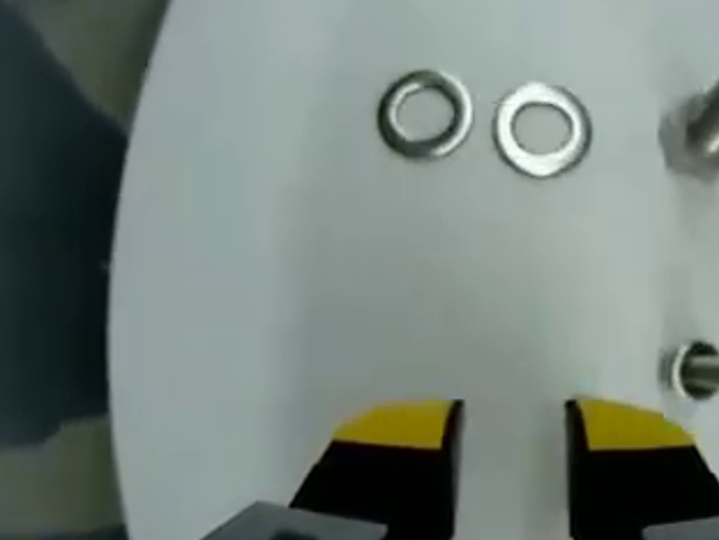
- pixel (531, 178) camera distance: 156 mm
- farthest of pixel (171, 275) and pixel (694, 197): Pixel (171, 275)
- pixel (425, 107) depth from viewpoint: 169 mm
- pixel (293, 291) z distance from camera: 171 mm
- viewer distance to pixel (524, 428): 146 mm
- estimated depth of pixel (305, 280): 171 mm
